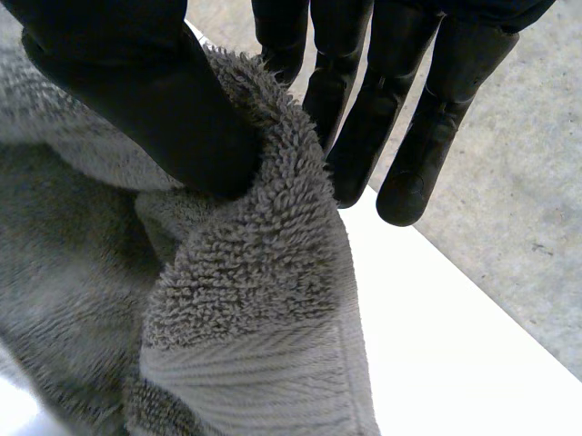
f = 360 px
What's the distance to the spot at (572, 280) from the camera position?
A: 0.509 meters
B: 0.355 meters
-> A: 0.509 meters
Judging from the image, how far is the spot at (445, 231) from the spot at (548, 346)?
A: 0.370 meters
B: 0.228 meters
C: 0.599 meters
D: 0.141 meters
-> B: 0.228 meters
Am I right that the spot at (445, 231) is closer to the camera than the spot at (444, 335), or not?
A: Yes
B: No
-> B: No
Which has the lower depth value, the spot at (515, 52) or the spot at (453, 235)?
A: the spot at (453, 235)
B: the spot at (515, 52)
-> B: the spot at (515, 52)
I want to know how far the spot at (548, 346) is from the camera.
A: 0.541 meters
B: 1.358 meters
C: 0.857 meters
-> A: 0.541 meters
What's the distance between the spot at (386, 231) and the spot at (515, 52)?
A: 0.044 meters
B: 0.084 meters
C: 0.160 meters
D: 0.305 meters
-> D: 0.305 meters
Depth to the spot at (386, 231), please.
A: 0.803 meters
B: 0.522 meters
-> B: 0.522 meters
